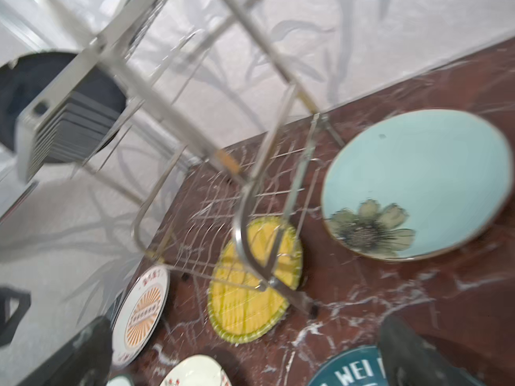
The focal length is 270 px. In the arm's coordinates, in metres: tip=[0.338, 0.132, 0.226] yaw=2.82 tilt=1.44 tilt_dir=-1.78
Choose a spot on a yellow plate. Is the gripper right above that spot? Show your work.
Yellow plate: at (245, 313)
Spot straight below the gripper: below the image
Gap right in the image ≈ -0.175 m
Gap up in the image ≈ 0.147 m
Image right, in the arm's axes = (cos(yaw), sin(yaw)) = (cos(2.82), sin(2.82)) = (-0.949, 0.316)
Image up, in the arm's axes = (-sin(yaw), cos(yaw)) = (-0.316, -0.949)
Move = gap right × image right + gap up × image up = -0.175 × (-0.949, 0.316) + 0.147 × (-0.316, -0.949) = (0.120, -0.195) m
Goal = tip + move = (0.338, 0.132) + (0.120, -0.195) = (0.458, -0.063) m
Distance to move = √(0.120² + (-0.195)²) = 0.229 m
Lined up (within 0.02 m)? 0.229 ≥ 0.02, so no
